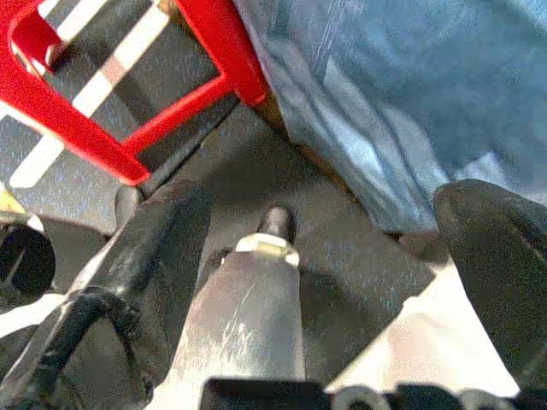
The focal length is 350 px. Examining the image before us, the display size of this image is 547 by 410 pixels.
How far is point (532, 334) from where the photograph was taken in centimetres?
6.7

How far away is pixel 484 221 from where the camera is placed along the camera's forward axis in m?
0.079

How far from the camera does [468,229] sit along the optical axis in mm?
85

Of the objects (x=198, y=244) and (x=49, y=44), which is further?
(x=49, y=44)

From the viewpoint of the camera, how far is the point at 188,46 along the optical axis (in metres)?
0.680

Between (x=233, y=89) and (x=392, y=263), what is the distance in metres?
0.436

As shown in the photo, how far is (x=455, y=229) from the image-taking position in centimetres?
9.2

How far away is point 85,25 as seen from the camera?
2.297 ft

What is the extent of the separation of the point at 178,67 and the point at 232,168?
0.765 ft

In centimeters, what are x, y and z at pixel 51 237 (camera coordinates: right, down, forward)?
(-26.3, 4.3, 41.3)

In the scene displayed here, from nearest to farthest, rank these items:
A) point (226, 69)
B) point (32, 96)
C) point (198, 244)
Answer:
point (198, 244) → point (32, 96) → point (226, 69)

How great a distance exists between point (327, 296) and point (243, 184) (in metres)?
0.267

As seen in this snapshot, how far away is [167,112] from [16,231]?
1.278 ft

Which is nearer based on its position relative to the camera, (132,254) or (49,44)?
(132,254)

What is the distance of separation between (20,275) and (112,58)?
553mm

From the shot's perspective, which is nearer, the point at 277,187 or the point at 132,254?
the point at 132,254

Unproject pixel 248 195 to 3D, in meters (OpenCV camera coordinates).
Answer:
(-0.042, -0.013, 0.663)

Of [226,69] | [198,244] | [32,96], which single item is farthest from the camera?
[226,69]

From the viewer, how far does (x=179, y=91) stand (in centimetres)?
68.5

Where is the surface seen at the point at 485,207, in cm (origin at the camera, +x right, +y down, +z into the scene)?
(5.0, 0.1, 7.9)

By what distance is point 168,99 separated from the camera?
0.686 m

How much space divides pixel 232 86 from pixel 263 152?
13.2 cm

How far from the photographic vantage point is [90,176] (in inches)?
26.74
